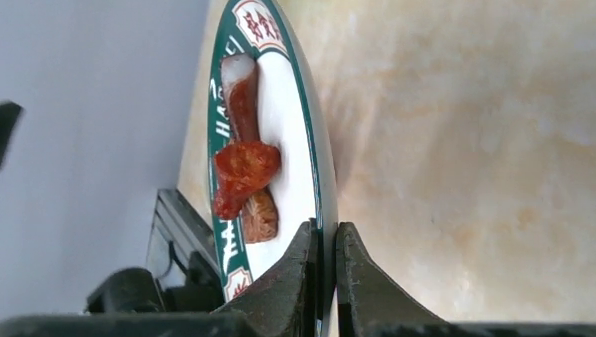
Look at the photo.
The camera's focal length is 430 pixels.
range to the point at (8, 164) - 700mm
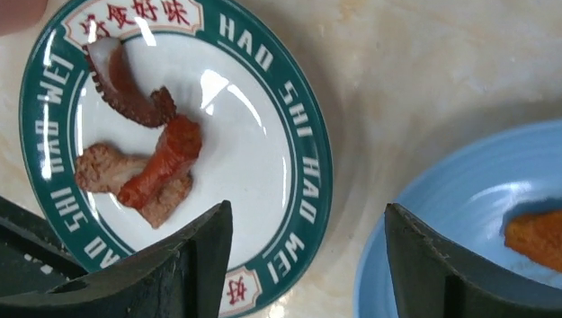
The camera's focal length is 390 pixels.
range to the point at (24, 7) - 239mm
